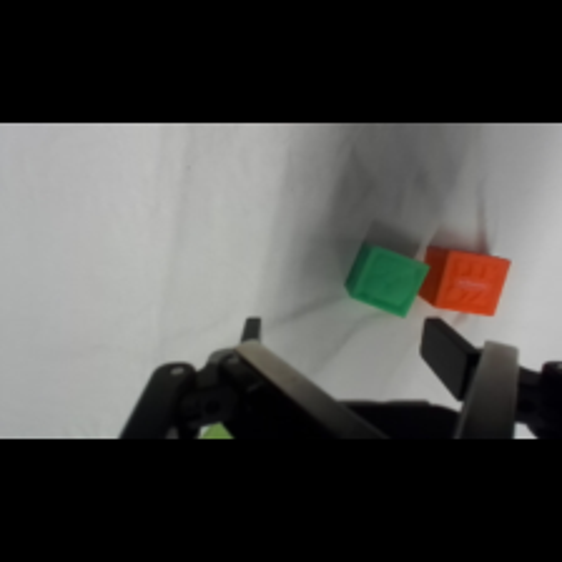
Input: Which way does the red block seen at column 460, row 282 need to move, left or right, to be horizontally centred in the photo?
Output: left
Input: Is the width of the green block seen at column 390, row 282 over 10 cm? Yes or no?
Output: no
